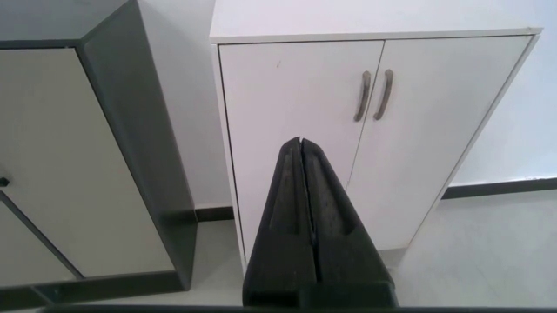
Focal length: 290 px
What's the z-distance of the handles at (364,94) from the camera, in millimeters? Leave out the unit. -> 500
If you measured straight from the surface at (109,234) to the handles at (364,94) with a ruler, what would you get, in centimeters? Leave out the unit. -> 64.5
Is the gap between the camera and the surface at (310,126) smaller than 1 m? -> yes
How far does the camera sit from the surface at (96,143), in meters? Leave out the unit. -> 0.498
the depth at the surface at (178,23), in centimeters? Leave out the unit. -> 64.2
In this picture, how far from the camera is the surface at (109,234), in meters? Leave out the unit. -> 0.663
